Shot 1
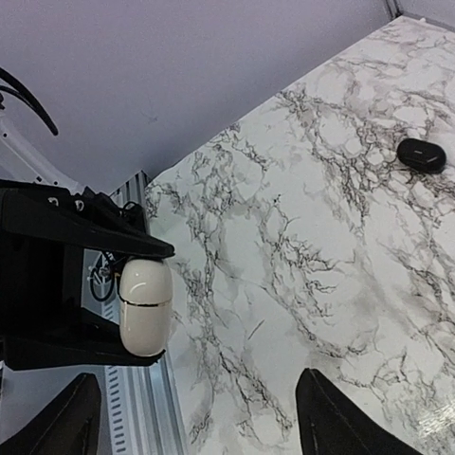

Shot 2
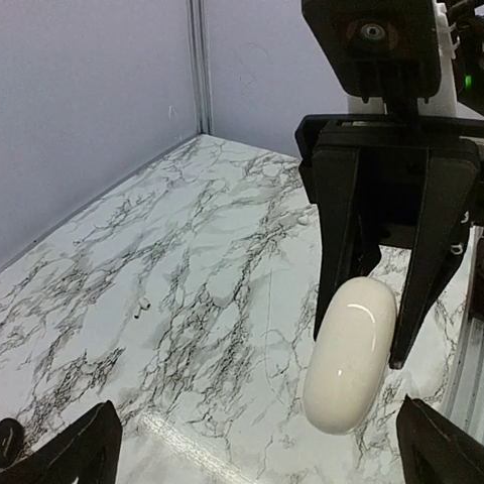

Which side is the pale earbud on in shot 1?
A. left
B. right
A. left
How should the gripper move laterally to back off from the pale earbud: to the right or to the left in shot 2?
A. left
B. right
A. left
